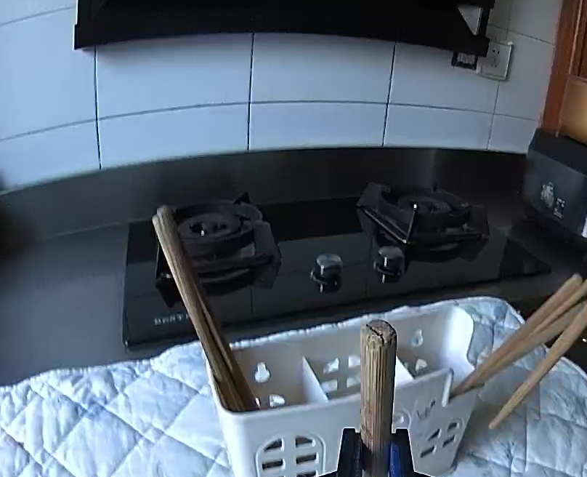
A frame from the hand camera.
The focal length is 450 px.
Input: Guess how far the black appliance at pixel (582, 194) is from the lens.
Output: about 0.785 m
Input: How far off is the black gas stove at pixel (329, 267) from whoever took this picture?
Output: about 0.679 m
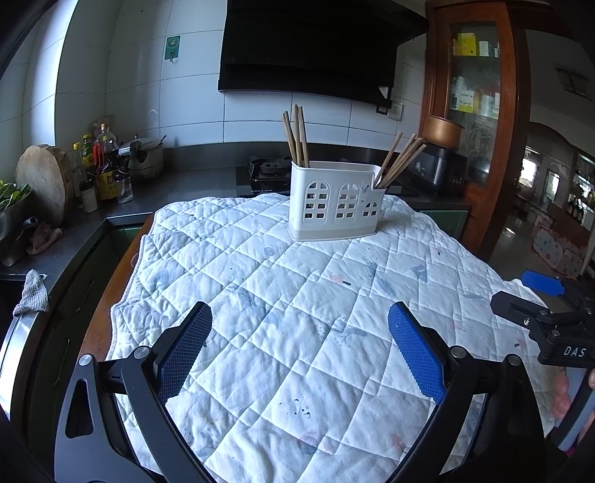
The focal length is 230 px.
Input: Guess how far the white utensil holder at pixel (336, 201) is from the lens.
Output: about 0.412 m
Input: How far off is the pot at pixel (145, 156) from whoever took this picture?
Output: about 0.714 m
